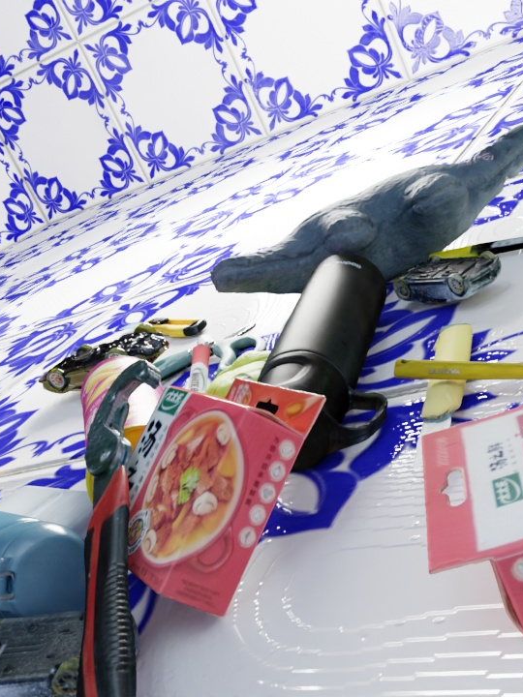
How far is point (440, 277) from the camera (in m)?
0.718
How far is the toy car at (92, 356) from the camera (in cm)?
94.5
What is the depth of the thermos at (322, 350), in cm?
65.5
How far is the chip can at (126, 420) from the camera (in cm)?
66.0
